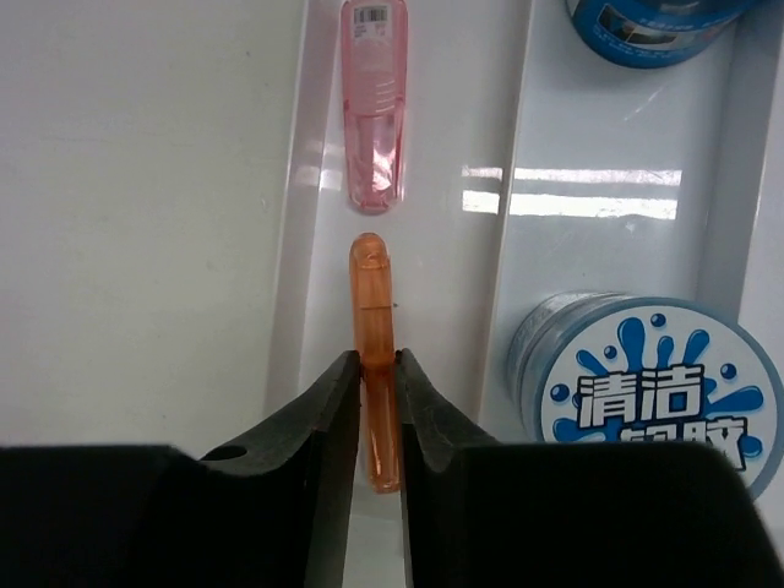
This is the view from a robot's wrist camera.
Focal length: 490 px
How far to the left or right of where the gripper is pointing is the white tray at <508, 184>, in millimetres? right 52 millimetres
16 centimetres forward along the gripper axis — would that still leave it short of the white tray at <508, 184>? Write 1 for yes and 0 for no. 0
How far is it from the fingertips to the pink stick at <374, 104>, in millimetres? about 108 millimetres
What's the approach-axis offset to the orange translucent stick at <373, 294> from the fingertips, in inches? about 0.9 inches
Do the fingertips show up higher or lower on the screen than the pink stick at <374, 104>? lower
